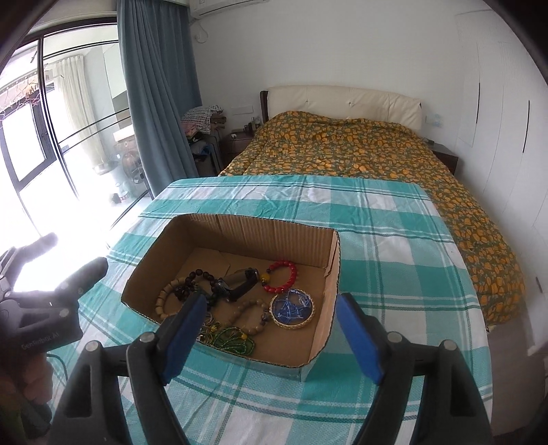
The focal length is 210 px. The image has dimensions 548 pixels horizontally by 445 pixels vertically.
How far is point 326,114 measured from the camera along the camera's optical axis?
178.9 centimetres

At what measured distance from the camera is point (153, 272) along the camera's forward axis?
325 mm

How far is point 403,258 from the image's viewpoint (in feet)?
1.124

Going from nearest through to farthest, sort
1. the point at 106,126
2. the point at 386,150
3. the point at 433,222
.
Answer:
the point at 433,222
the point at 386,150
the point at 106,126

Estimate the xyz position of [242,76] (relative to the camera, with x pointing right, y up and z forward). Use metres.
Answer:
(-0.312, 1.804, 1.844)

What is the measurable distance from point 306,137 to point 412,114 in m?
1.236

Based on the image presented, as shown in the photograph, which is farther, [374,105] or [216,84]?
[216,84]

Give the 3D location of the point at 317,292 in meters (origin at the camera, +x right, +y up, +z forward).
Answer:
(0.074, -0.087, 0.319)

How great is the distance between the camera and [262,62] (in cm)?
169.2

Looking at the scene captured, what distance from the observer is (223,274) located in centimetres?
36.9

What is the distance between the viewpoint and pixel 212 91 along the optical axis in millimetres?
2034

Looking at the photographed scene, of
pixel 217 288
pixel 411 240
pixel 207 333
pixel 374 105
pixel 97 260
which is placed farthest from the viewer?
pixel 374 105

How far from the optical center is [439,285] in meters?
0.280

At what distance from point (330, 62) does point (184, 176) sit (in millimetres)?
1889

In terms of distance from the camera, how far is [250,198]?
0.555 m

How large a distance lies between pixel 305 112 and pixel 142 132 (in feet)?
4.937

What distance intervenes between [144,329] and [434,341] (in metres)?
0.475

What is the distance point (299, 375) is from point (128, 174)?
2789 mm

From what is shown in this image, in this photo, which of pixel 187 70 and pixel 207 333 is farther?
pixel 187 70

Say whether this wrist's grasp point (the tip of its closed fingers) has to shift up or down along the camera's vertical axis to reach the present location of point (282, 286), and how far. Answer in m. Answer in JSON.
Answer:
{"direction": "down", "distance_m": 0.040}

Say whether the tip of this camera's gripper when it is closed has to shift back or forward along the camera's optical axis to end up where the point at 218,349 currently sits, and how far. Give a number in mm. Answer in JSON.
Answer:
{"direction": "forward", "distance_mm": 62}

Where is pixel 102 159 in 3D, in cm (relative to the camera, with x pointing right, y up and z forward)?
(-237.5, 110.4, 212.6)

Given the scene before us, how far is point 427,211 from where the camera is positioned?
436 millimetres

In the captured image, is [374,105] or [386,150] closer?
[386,150]

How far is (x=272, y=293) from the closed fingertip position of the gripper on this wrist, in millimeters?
194

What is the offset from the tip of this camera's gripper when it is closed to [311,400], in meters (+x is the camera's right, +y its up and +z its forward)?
(0.051, -0.168, 0.071)

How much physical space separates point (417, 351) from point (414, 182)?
1366 millimetres
